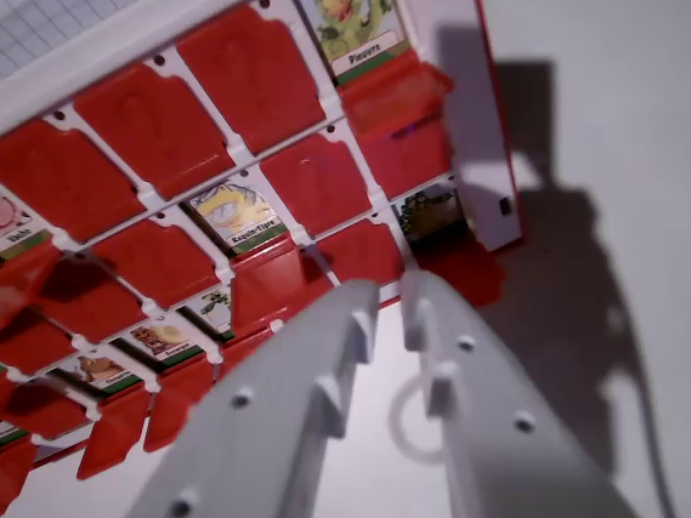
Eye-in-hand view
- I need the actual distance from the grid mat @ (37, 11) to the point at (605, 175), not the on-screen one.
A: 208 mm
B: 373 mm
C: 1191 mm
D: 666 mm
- A: 208 mm
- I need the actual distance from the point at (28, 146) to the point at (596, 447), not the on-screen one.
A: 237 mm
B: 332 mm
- A: 237 mm
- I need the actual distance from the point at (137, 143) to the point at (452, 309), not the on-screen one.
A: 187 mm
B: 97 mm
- B: 97 mm
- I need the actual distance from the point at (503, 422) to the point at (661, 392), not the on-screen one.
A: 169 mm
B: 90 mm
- A: 169 mm
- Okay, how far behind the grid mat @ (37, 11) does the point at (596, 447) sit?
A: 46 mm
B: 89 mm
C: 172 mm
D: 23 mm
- B: 89 mm
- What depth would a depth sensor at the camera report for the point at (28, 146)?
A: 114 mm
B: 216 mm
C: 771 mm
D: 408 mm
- A: 114 mm
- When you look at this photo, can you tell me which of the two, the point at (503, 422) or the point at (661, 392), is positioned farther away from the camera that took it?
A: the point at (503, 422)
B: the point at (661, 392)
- B: the point at (661, 392)
